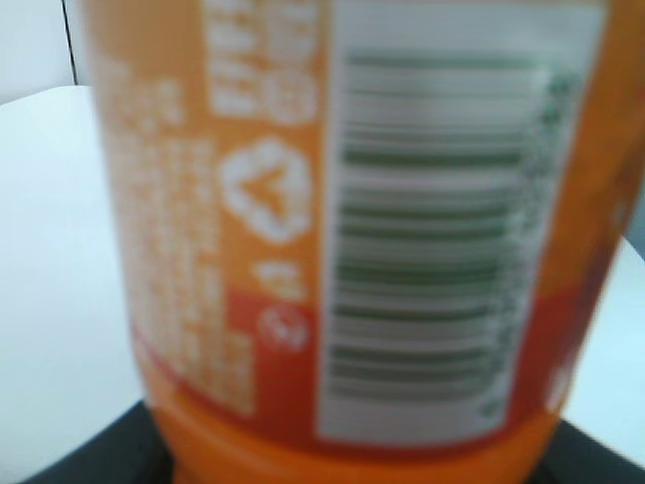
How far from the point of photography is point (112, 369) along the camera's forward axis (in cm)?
20.8

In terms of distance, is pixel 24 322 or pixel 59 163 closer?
pixel 24 322

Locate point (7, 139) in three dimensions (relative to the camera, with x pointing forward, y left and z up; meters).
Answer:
(0.435, 0.274, 0.075)

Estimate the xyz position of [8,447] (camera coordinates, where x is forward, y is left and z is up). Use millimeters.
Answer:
(173, 109, -77)

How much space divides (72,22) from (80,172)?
0.334m

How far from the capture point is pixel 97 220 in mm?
320

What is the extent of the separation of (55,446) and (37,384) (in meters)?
0.034

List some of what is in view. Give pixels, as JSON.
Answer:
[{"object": "blurred bottle label", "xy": [343, 232]}]

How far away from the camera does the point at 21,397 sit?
0.192 metres

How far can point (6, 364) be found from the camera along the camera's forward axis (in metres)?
0.207

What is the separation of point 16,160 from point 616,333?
0.430 metres

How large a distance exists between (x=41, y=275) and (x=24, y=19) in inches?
17.71

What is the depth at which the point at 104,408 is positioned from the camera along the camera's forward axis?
0.625 feet

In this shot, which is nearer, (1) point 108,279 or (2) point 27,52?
(1) point 108,279

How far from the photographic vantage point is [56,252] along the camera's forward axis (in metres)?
0.284

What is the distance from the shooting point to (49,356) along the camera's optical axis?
0.213 metres

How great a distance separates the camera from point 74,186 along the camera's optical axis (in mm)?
363

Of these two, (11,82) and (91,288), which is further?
(11,82)
